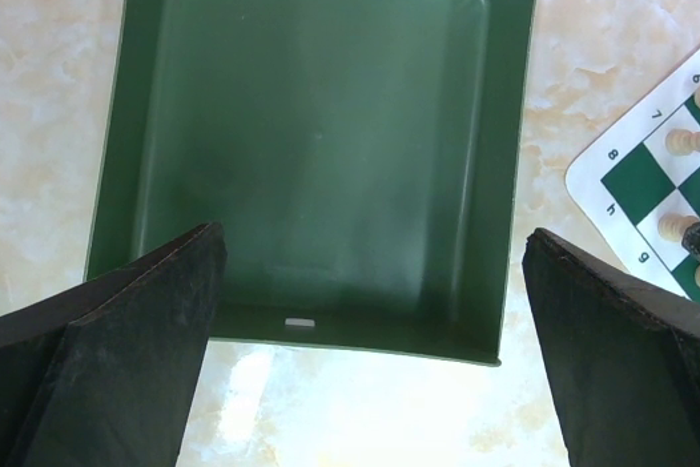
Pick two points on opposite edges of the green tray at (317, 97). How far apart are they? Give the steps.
Physical size ≈ 18.2 cm
Edges: (113, 94), (516, 148)
Size in the image = √((516 − 113)² + (148 − 94)²) = 407 px
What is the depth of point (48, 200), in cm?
26.7
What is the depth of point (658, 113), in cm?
31.5
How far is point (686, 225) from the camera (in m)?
0.310
